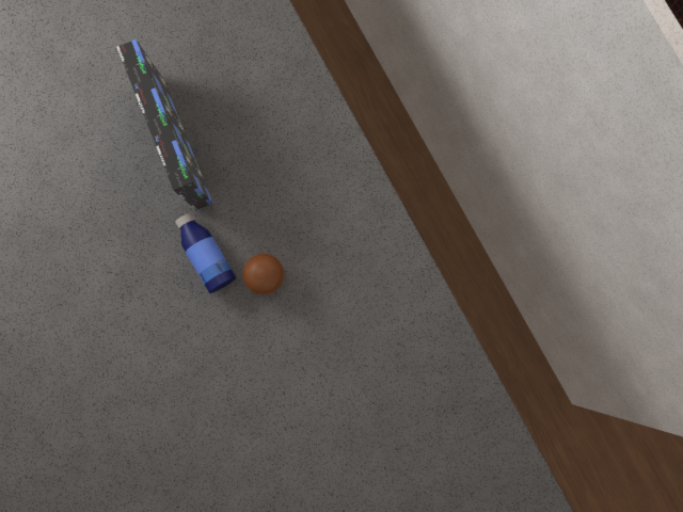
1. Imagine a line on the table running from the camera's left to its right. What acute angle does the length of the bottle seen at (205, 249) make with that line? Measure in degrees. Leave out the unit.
59
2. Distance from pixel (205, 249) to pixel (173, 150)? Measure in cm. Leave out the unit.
17
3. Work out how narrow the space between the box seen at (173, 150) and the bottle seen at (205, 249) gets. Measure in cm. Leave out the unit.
1
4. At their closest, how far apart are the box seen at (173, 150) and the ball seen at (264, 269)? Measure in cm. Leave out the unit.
12
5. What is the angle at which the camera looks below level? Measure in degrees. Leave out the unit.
83
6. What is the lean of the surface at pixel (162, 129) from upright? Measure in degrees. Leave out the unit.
90
